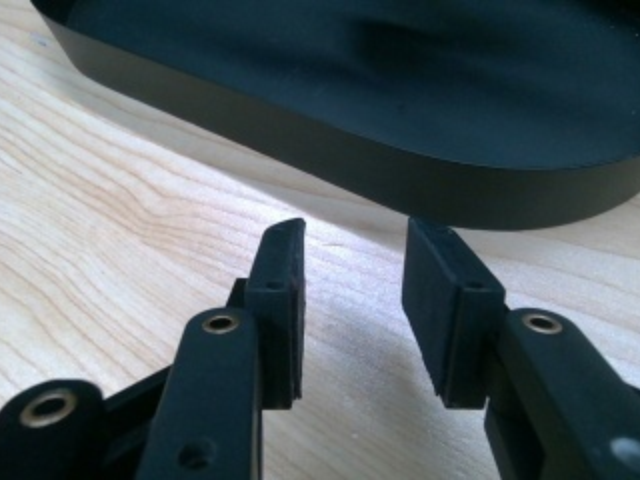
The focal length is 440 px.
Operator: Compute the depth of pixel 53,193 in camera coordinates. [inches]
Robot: 6.4 inches.
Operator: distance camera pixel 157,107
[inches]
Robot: 7.1 inches.
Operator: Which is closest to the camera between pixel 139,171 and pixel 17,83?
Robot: Pixel 139,171.
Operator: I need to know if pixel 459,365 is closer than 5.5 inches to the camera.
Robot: Yes.
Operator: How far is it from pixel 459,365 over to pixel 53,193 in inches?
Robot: 6.2 inches.
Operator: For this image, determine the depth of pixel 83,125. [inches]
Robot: 7.2 inches.
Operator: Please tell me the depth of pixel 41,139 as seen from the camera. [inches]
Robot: 7.1 inches.
